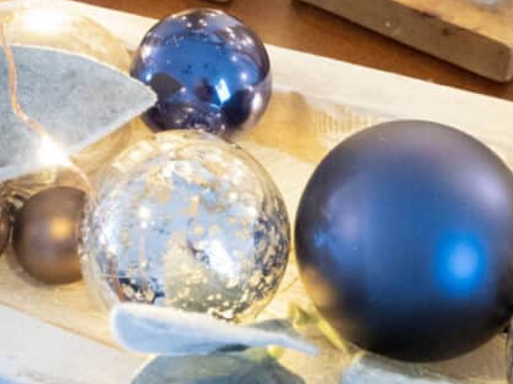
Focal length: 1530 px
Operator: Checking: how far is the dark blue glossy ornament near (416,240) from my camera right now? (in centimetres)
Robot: about 48.4 centimetres
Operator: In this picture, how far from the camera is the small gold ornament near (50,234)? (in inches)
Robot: about 21.6 inches
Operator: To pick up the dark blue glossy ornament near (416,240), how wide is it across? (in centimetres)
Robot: about 7.8 centimetres
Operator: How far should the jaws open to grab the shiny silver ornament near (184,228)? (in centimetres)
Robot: about 6.8 centimetres
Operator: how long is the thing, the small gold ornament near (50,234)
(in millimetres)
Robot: about 35 millimetres
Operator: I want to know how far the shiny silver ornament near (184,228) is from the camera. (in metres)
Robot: about 0.501 metres
